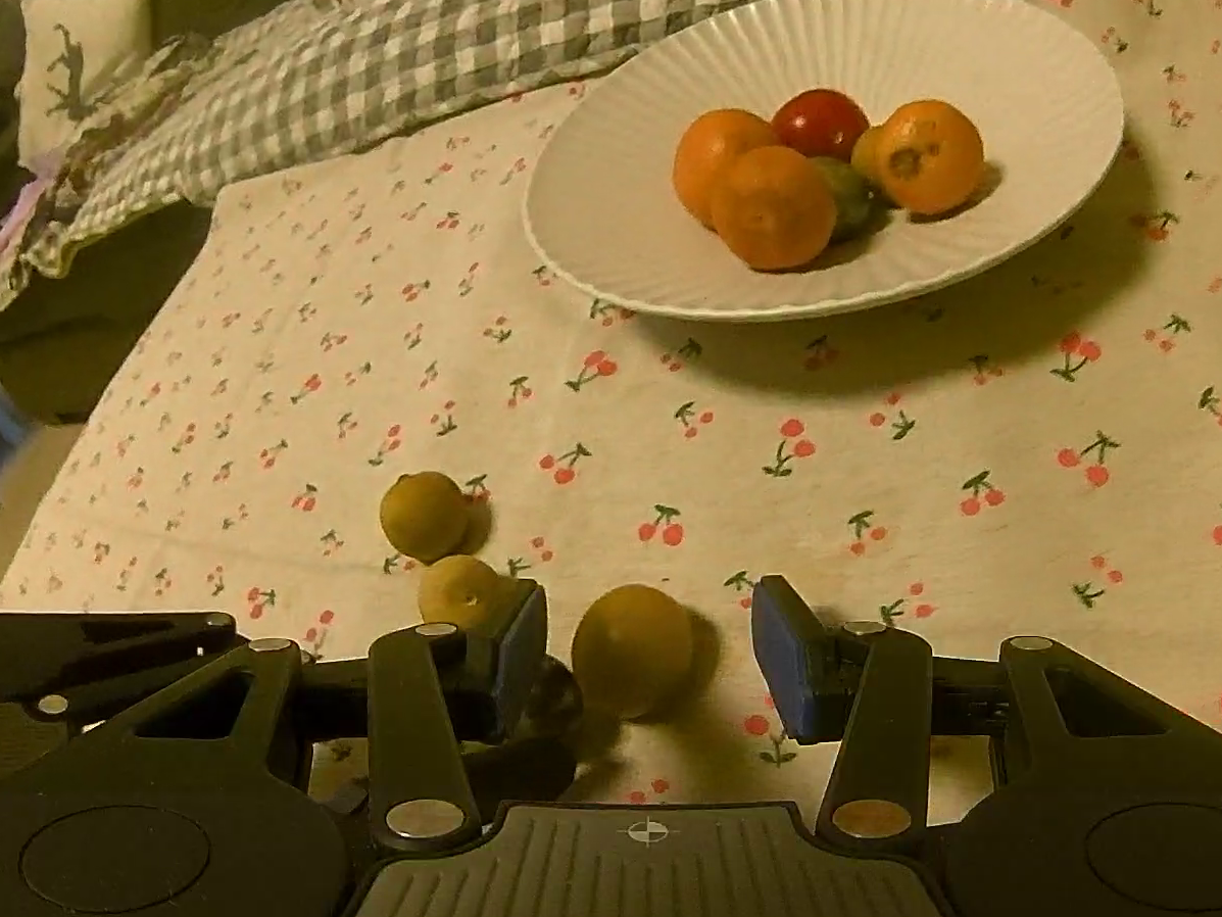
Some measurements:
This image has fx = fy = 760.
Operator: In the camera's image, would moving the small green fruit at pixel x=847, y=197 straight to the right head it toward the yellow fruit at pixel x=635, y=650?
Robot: no
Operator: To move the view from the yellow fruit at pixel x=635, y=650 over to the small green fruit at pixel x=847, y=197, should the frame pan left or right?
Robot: right
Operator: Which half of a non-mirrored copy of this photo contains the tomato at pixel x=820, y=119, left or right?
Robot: right
